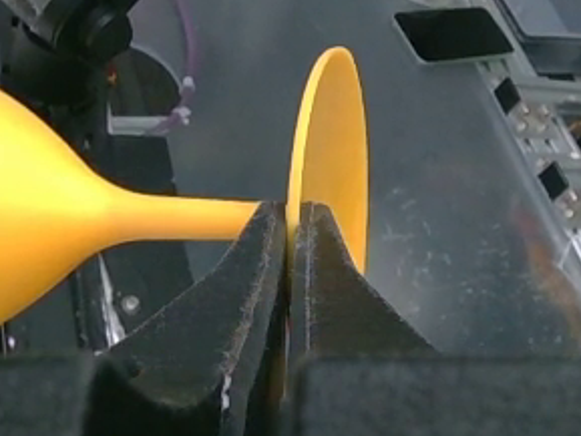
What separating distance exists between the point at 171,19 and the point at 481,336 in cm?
37.3

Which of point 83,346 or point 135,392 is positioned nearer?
point 135,392

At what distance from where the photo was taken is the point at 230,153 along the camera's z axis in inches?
24.60

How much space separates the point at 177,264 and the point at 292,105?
203 millimetres

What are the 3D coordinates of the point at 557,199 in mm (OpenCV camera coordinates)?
(262, -18, 763)

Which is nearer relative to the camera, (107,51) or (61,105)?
(107,51)

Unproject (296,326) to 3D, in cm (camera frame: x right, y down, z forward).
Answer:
(0.1, 1.2, 9.0)

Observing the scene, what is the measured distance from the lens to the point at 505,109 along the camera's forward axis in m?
0.814

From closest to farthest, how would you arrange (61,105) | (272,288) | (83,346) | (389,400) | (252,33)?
(389,400), (272,288), (83,346), (61,105), (252,33)

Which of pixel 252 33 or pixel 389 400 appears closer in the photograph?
pixel 389 400

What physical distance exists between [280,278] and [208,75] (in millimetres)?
571

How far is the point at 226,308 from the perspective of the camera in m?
0.096

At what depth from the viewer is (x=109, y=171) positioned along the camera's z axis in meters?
0.565

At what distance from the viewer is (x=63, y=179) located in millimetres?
177

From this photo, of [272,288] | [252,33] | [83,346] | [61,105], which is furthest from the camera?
[252,33]

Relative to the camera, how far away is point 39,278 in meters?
0.182

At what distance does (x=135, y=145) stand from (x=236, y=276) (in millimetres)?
500

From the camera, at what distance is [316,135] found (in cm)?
16.4

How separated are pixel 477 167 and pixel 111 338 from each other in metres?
0.395

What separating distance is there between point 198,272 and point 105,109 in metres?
0.143

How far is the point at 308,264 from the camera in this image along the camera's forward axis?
0.365ft

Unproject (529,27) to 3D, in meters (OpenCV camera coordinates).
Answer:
(0.791, -0.630, 2.514)

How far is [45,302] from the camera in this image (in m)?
0.501
